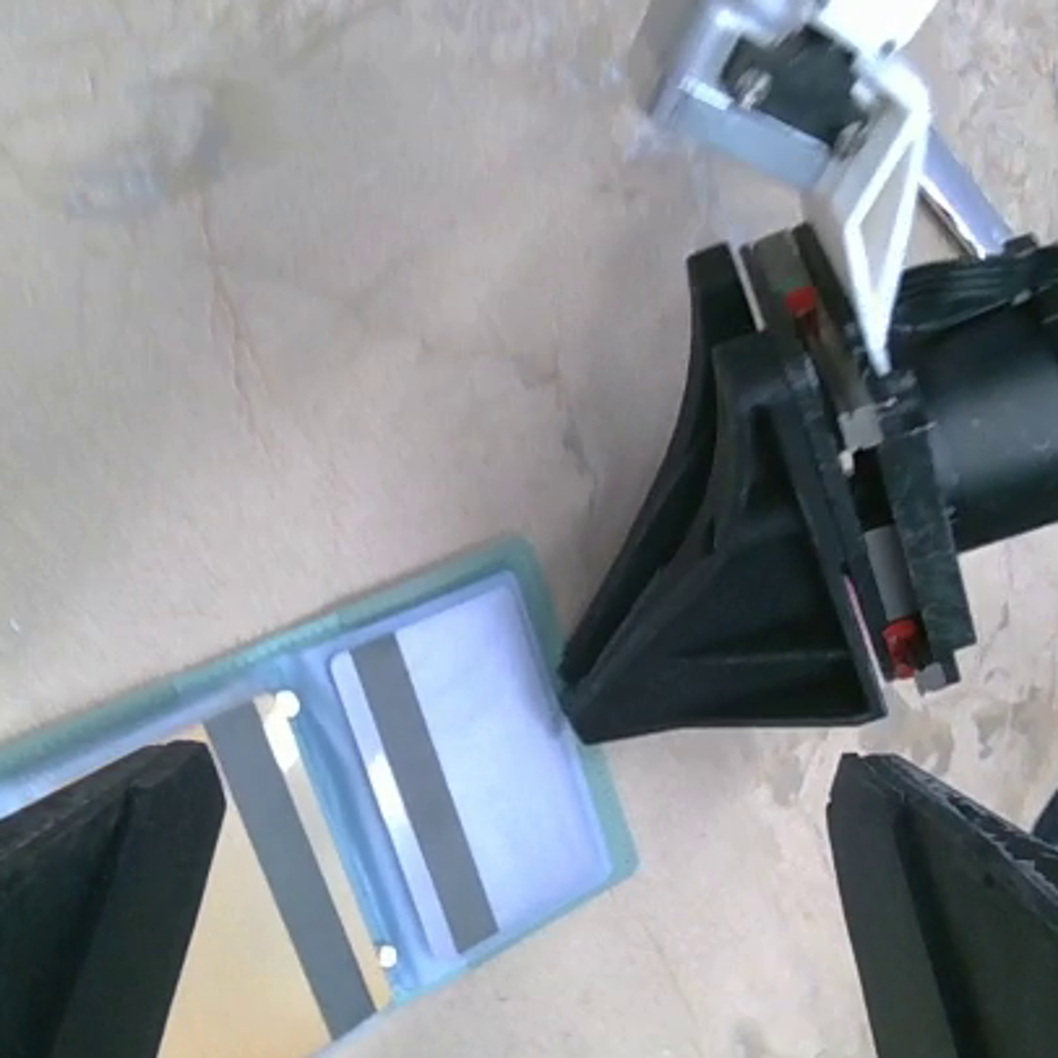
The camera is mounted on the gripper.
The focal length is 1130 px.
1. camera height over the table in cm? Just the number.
27.9
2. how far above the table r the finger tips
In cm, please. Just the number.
14.8
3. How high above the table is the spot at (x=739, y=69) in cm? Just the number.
12.7
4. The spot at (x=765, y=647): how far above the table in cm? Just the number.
6.8
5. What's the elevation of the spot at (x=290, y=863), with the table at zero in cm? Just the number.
0.0
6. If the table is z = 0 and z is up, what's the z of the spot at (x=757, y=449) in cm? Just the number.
10.0
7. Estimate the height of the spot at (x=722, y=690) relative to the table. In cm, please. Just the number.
5.2
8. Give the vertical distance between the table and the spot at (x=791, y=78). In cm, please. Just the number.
13.0
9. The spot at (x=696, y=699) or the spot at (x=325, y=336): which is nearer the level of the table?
spot at (x=325, y=336)
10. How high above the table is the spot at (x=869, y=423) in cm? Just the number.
12.1
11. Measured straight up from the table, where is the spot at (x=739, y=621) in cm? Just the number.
6.6
